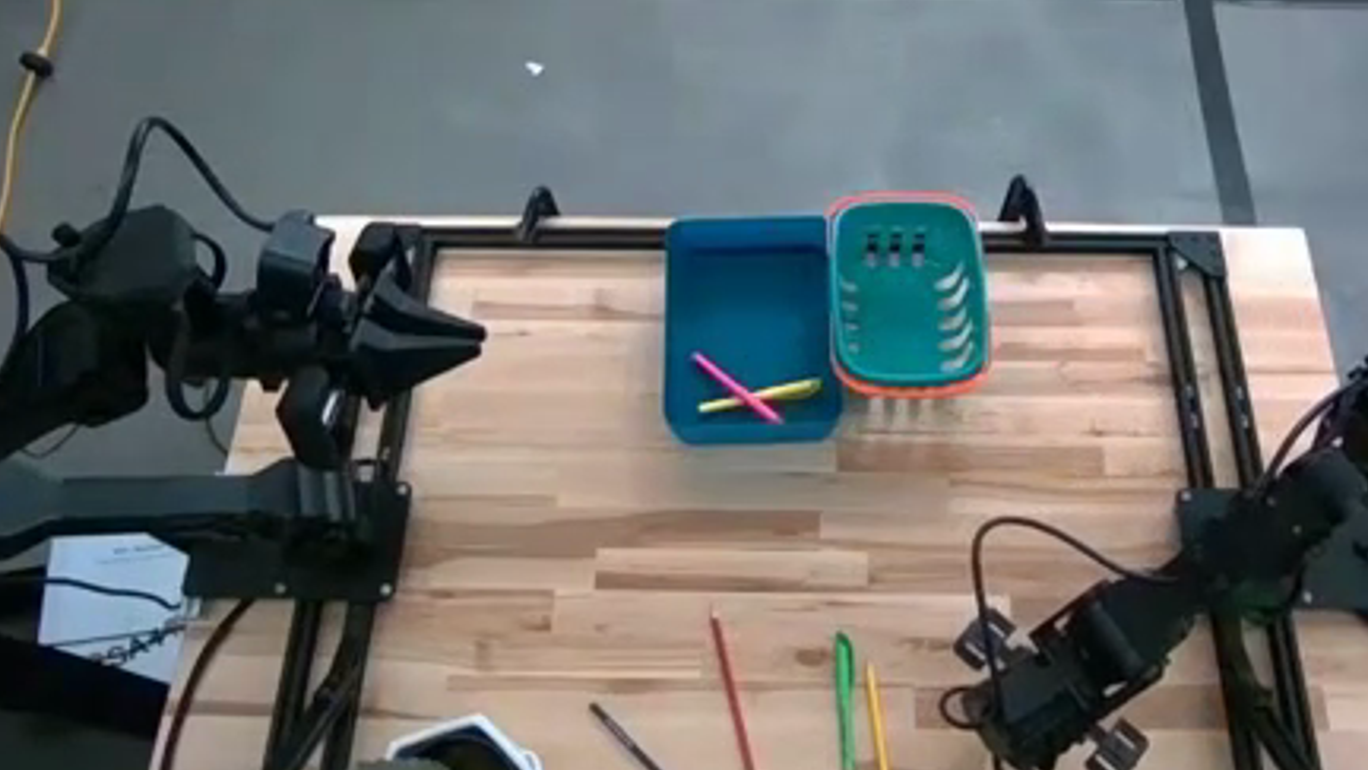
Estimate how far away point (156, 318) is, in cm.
59.1
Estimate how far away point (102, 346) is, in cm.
61.0
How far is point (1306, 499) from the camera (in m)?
0.66
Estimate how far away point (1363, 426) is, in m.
0.70
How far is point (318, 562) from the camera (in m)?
0.94
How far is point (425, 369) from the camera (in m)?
0.66
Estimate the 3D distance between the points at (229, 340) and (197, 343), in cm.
2.0
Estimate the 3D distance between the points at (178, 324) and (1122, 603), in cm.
65.1
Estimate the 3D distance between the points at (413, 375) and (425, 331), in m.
0.03
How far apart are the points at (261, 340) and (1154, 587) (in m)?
0.62
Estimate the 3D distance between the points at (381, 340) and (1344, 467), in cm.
62.3
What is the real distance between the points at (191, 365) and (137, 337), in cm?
4.1
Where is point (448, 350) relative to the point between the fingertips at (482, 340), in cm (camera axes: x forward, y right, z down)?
-1.5, -1.8, 0.7
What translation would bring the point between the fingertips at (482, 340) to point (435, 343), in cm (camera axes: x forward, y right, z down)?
-1.7, -2.6, 0.3
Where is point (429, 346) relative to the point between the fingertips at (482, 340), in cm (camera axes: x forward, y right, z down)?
-2.1, -2.9, 0.5
